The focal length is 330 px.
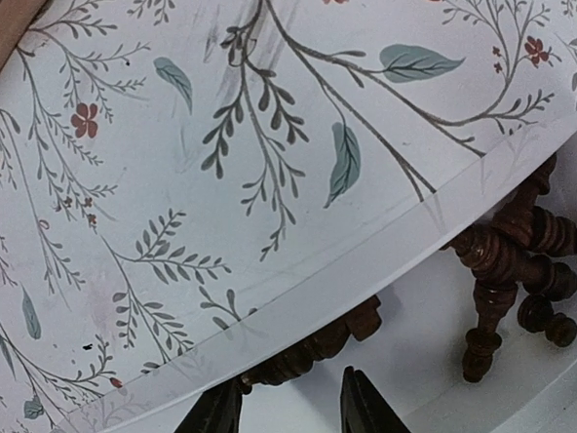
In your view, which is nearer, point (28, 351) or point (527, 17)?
point (527, 17)

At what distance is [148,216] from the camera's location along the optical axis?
0.11 metres

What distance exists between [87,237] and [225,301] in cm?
5.9

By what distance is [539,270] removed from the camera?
9.6 cm

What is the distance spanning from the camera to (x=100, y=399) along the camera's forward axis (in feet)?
0.40

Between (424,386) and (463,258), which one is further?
(424,386)

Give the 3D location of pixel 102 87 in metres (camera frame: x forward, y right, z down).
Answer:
(0.104, -0.069, -0.048)

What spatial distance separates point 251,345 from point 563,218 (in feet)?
0.40

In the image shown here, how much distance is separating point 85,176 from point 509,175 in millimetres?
147

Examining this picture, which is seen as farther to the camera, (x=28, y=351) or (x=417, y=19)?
(x=28, y=351)

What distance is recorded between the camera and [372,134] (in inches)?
4.17

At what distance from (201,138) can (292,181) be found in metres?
0.03

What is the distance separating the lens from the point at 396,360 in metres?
0.12

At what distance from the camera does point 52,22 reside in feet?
0.33

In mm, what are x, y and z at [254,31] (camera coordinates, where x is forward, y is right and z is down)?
(101, -11, -63)

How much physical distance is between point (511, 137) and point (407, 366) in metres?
0.10

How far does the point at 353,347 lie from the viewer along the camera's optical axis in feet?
0.38

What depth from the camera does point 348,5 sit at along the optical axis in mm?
99

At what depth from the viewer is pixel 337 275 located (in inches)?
4.04

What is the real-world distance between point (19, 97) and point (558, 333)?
0.777 feet

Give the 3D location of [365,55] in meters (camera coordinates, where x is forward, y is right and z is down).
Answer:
(0.102, 0.026, -0.055)
